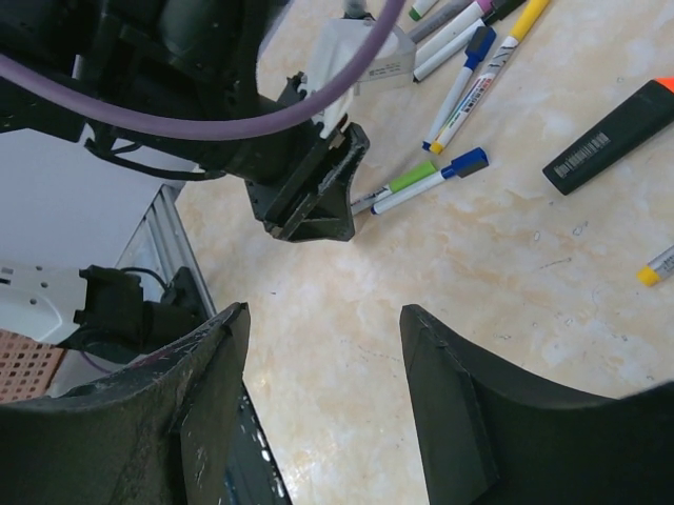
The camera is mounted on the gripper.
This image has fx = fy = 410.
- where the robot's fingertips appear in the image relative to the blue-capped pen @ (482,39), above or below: below
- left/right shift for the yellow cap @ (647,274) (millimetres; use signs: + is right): +168
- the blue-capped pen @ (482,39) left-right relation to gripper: right
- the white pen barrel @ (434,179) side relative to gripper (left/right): right
